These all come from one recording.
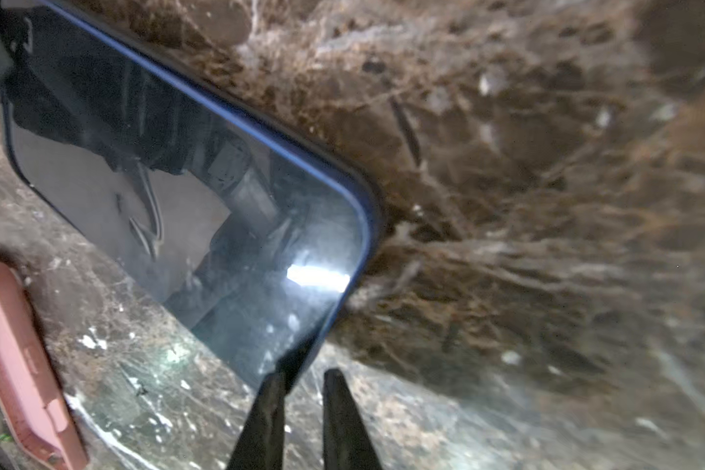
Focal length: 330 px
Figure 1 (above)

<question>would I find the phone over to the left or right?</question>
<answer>left</answer>
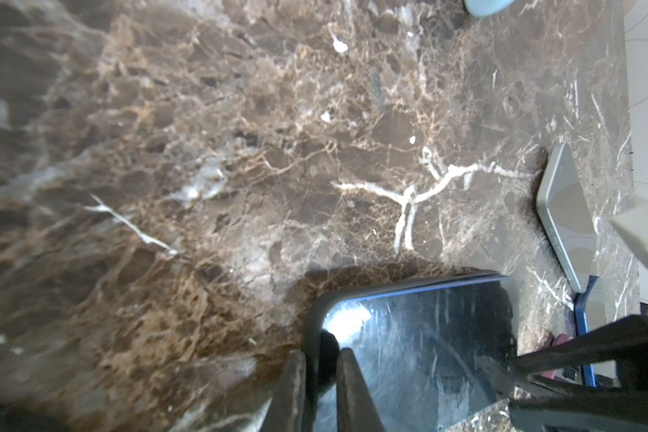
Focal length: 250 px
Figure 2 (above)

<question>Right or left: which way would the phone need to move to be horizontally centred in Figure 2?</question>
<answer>left</answer>
